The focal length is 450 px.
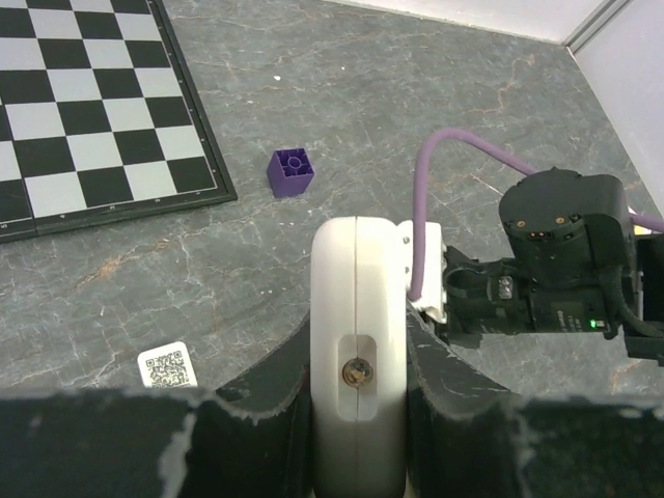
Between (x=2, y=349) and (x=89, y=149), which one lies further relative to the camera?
(x=89, y=149)

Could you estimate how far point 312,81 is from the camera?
554 millimetres

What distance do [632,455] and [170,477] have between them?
0.035m

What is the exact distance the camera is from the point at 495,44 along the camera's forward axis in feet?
2.455

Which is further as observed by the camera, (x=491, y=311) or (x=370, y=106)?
(x=370, y=106)

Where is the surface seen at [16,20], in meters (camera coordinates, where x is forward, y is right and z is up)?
(0.424, -0.282, 0.205)

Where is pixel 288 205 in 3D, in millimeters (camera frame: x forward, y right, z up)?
(469, -43, 44)

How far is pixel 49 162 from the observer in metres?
0.381

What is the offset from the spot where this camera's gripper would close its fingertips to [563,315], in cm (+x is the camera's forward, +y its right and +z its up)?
(14.3, 14.7, -2.7)

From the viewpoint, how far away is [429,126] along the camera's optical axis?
598mm

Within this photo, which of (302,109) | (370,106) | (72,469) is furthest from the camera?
(370,106)

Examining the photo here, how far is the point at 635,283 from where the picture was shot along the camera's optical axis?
0.260 metres

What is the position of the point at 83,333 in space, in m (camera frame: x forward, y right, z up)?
(0.357, -0.189, -0.065)

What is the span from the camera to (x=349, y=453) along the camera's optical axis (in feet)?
0.263

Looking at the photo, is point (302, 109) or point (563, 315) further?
point (302, 109)

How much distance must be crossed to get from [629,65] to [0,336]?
99.0 cm

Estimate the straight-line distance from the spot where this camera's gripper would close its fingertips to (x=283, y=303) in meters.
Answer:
0.281

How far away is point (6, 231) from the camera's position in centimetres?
35.1

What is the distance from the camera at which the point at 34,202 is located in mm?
365

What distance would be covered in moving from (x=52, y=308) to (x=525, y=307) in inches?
13.88

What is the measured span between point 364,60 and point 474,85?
0.617 feet

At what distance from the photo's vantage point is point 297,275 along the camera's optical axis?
0.439 meters

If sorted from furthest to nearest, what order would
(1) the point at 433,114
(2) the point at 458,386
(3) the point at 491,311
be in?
(1) the point at 433,114
(3) the point at 491,311
(2) the point at 458,386

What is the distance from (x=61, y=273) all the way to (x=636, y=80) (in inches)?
36.69

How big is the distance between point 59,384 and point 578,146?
76.1 cm

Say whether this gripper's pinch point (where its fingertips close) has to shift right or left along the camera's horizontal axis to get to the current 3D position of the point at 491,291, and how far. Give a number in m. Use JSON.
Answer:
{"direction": "right", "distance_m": 0.105}

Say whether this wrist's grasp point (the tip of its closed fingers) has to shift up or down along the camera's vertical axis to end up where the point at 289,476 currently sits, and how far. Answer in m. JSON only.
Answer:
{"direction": "down", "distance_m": 0.017}
